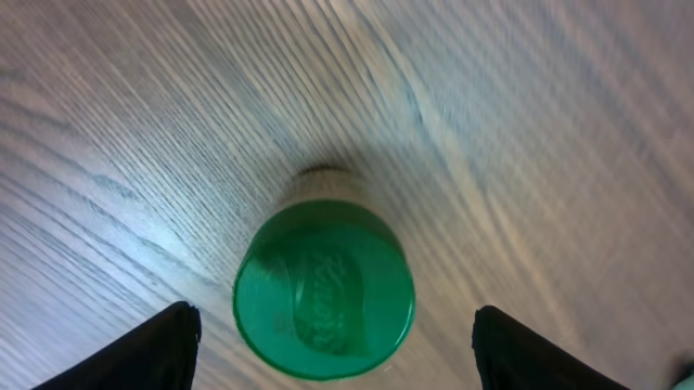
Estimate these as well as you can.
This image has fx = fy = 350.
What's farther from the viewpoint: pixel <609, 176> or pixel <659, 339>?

pixel <659, 339>

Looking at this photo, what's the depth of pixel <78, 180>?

around 19.7 cm

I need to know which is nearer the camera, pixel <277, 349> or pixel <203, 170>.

pixel <277, 349>

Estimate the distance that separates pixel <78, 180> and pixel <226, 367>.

around 14.6 cm

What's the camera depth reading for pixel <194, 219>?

around 20.4 cm

